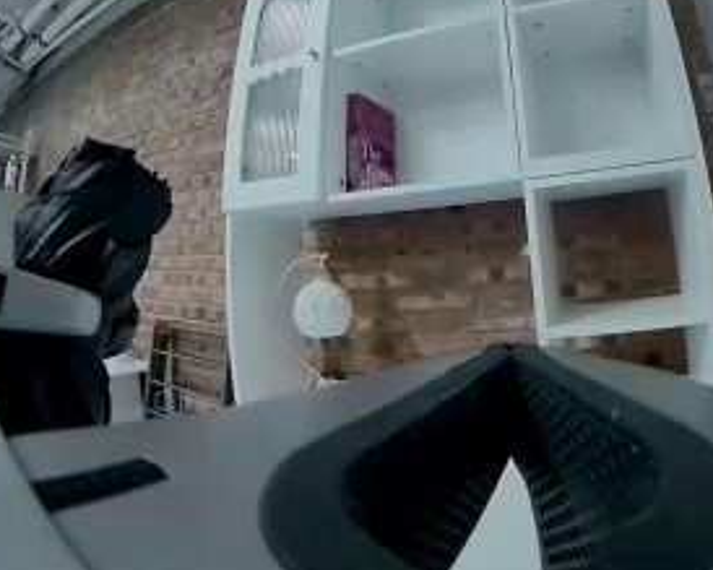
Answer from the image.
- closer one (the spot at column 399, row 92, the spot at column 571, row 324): the spot at column 571, row 324
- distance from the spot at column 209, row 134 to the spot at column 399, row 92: 0.91 m
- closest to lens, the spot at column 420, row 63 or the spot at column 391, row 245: the spot at column 420, row 63
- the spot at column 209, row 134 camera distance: 1.56 m
